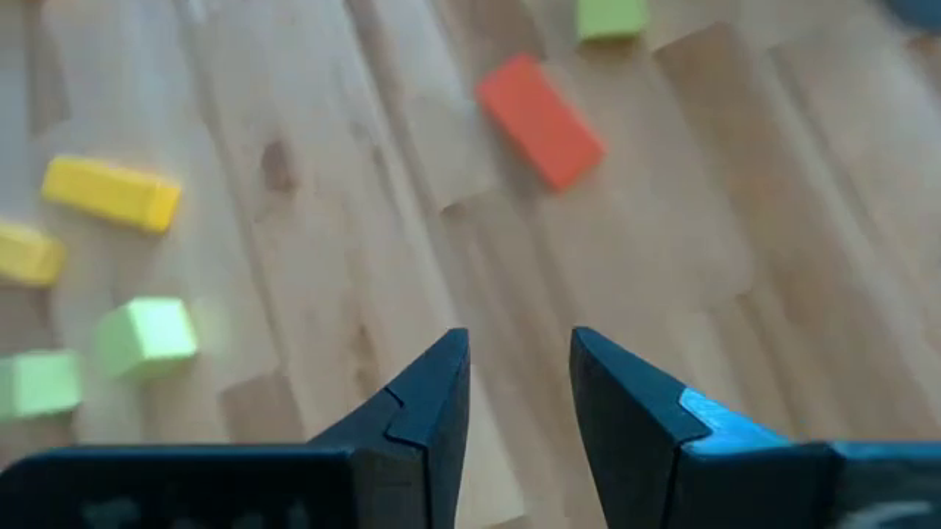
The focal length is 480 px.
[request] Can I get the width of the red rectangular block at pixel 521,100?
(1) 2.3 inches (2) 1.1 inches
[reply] 2
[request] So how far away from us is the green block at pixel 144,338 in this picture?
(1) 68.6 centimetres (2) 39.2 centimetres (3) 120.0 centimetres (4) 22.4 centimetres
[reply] 4
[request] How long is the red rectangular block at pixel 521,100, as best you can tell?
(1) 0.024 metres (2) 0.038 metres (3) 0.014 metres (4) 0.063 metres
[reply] 4
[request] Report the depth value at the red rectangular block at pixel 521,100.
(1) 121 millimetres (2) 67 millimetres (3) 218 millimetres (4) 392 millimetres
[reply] 3
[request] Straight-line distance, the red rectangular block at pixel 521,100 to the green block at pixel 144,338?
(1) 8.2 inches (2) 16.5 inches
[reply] 1
